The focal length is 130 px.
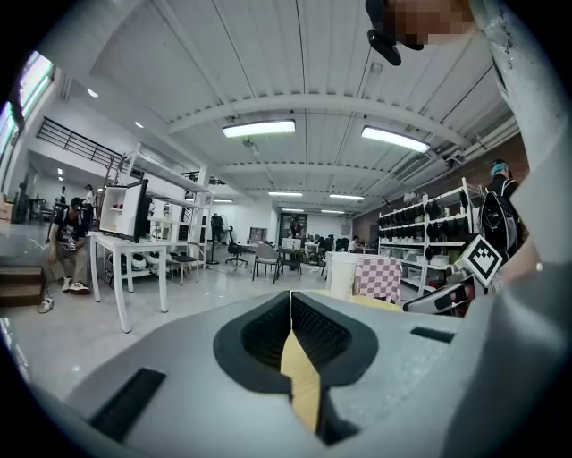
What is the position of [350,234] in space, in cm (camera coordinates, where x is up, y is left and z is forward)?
(-31.4, -241.2, 494.1)

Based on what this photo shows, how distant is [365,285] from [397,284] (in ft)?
1.401

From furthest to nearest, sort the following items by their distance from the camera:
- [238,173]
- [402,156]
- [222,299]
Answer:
[238,173] → [402,156] → [222,299]

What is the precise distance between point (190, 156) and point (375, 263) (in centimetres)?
415.0

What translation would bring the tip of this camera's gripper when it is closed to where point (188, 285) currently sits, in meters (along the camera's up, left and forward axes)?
(-0.896, 1.615, 1.664)

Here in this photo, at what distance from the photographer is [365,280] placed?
1323 mm

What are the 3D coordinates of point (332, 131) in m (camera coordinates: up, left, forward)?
(1.720, -0.790, 2.092)

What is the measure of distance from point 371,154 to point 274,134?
211.0cm

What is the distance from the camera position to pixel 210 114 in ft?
5.251

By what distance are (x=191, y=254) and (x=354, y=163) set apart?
4614mm

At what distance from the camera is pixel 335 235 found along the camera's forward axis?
4.981 m

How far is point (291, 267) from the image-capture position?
3868 mm

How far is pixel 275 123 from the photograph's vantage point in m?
1.635

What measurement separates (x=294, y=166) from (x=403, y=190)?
3545mm

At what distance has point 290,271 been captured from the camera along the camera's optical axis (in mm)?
3540

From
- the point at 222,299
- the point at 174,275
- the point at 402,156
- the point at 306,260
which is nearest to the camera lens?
the point at 222,299

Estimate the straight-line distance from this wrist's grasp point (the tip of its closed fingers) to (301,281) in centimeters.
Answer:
291.9

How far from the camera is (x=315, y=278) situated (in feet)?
9.898

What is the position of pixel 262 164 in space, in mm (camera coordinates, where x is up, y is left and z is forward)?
(1604, 667, 3242)

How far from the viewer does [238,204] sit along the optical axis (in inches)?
194.80

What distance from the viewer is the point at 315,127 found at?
6.715 feet

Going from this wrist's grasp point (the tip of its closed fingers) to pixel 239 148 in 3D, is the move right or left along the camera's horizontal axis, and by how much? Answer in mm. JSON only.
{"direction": "left", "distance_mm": 1134}

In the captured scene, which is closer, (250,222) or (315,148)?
(315,148)

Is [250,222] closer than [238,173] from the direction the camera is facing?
No

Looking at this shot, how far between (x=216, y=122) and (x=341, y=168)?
3.000 metres

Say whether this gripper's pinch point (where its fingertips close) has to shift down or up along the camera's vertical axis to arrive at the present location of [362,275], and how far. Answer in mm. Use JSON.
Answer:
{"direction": "down", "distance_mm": 479}

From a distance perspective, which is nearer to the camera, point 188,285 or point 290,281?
point 188,285
